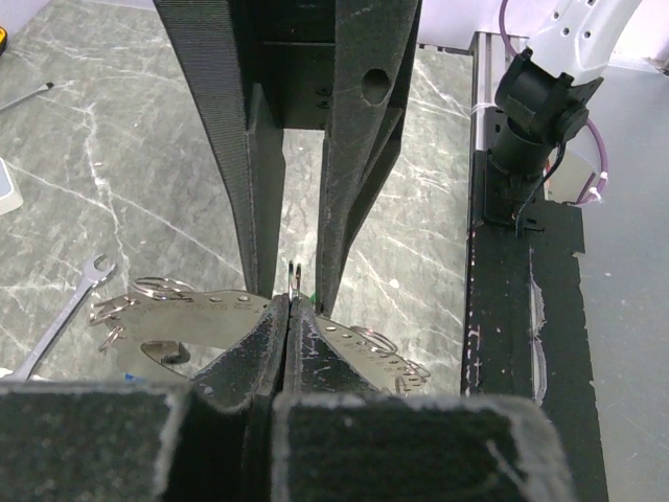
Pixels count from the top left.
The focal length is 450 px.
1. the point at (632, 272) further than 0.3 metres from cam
Yes.
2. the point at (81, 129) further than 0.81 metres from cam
No.
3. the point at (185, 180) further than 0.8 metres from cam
No.
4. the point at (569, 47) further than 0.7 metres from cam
No.
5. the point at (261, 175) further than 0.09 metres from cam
Yes.
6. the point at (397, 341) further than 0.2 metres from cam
Yes.
